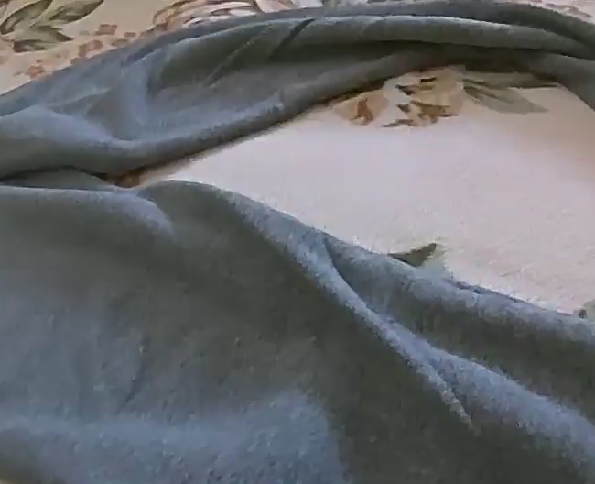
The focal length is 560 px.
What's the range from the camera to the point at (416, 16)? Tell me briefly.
The point at (416, 16) is at a depth of 0.370 meters.
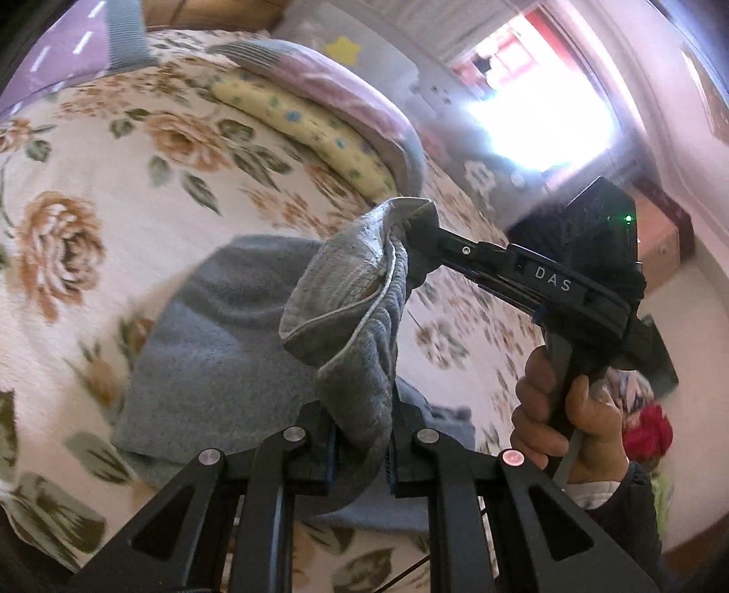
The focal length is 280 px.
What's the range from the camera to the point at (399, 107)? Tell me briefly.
The point at (399, 107) is at a depth of 1.281 meters.
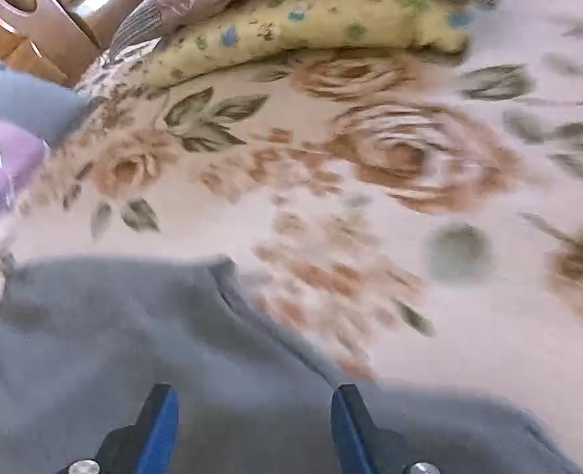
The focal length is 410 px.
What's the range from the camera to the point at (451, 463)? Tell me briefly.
The point at (451, 463) is at a depth of 0.134 meters.
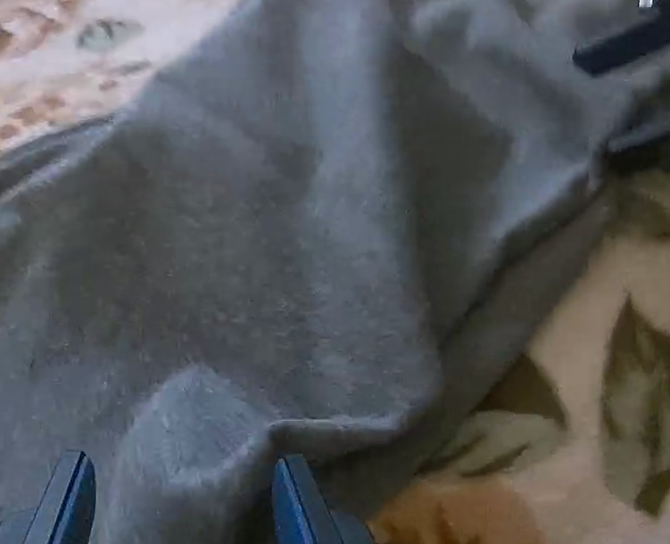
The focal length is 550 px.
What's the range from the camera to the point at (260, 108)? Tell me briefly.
The point at (260, 108) is at a depth of 0.224 meters.
